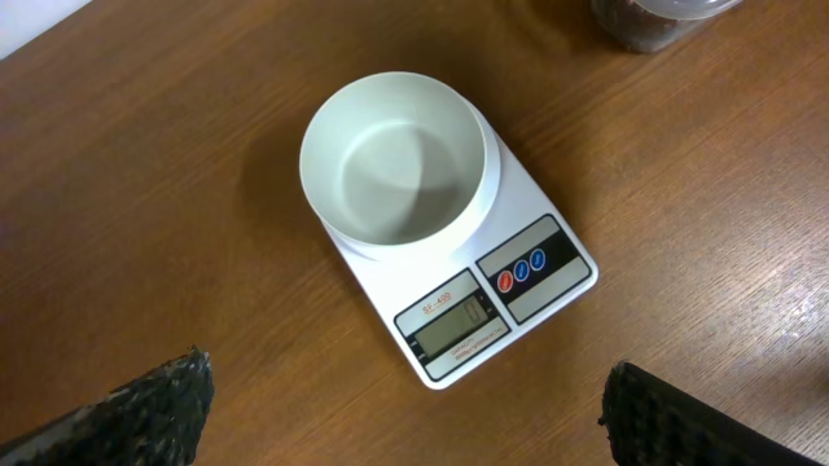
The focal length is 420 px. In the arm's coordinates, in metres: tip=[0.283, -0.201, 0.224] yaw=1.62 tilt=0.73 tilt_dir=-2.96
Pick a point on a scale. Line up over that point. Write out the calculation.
Scale: at (459, 303)
Where the gripper would land: (447, 359)
Offset right in the image ≈ 0.009 m
Offset up in the image ≈ 0.040 m
Image right, in the arm's axes = (cos(yaw), sin(yaw)) = (cos(1.62), sin(1.62)) = (-0.049, 0.999)
Image up, in the arm's axes = (-sin(yaw), cos(yaw)) = (-0.999, -0.049)
Move = offset right * image right + offset up * image up = 0.009 * (-0.049, 0.999) + 0.040 * (-0.999, -0.049) = (-0.040, 0.007) m
Target = tip + move = (0.283, -0.201) + (-0.040, 0.007) = (0.243, -0.194) m
Distance to move = sqrt((-0.040)^2 + 0.007^2) = 0.041 m
Lined up before moving (within 0.02 m)? 0.041 >= 0.02, so no
